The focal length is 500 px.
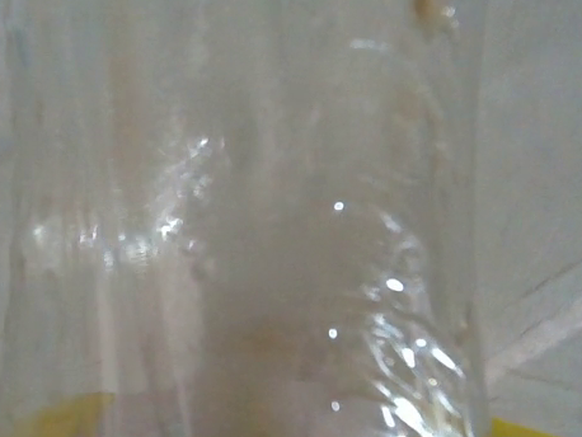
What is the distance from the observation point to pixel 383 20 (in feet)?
0.413

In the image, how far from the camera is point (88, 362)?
0.414 feet

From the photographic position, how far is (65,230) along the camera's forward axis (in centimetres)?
12.8

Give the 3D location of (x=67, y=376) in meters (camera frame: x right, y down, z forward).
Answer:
(-0.059, 0.042, 0.126)

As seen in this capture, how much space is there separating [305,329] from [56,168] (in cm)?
7.8

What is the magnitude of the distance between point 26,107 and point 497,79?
11.9 centimetres

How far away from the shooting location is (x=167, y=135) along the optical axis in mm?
125

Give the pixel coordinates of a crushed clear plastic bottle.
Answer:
(235, 243)

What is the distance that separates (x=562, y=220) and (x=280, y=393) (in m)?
0.078

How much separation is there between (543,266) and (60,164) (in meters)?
0.123

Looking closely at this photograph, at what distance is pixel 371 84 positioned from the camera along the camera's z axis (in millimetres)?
126

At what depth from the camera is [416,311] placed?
0.407 feet

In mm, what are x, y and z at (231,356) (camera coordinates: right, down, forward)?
(-15, 35, 124)

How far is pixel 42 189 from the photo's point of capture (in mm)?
128

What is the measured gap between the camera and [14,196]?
12.7cm
